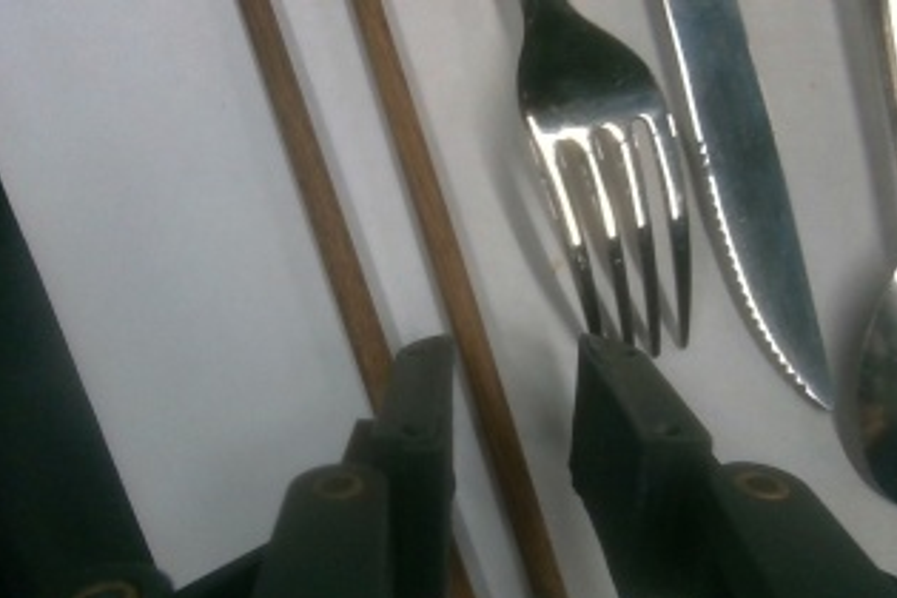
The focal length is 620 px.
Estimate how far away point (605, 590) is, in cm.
11.8
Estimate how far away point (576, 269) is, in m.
0.112
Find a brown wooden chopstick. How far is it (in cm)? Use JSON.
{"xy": [357, 311], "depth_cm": 11.8}
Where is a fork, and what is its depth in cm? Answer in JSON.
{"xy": [585, 81], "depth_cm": 10.5}
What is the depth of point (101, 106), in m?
0.119
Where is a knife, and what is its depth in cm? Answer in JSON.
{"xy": [724, 112], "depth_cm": 11.7}
